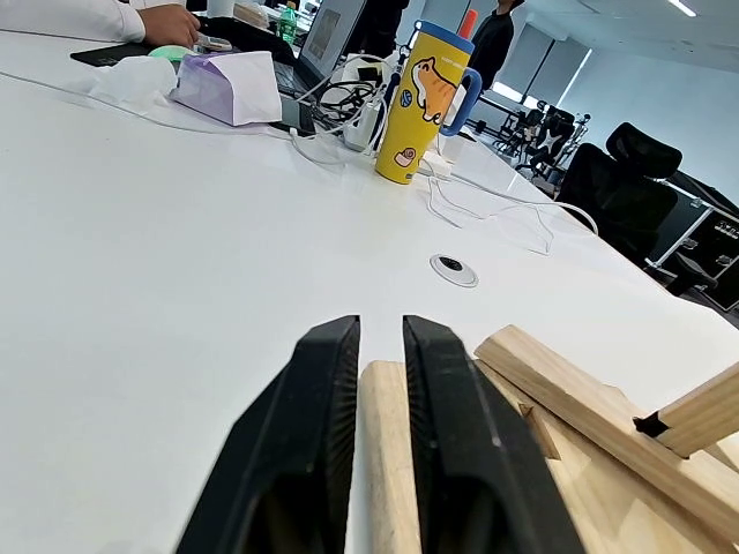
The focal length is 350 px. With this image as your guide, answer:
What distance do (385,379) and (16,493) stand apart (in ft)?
0.501

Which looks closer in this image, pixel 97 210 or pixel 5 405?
pixel 5 405

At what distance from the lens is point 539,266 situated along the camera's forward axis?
51.1 centimetres

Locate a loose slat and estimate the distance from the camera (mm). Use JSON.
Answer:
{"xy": [387, 462], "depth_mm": 156}

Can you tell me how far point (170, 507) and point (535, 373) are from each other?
20.0 centimetres

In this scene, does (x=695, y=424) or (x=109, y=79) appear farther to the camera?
(x=109, y=79)

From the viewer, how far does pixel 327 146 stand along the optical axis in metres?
0.603

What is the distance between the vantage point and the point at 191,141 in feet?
1.333

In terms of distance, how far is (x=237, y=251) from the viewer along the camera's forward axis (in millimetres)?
276

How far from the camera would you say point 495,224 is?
1.967 ft

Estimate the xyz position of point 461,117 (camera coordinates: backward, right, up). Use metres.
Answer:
(-0.589, 0.141, 0.312)

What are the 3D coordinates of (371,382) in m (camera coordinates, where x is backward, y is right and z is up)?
(-0.193, -0.003, -0.044)

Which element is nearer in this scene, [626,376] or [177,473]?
[177,473]

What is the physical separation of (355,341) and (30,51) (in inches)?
26.13

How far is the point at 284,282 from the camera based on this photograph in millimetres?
266

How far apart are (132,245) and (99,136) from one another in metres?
0.186

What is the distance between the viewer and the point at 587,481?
0.187 meters

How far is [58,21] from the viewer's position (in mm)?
506
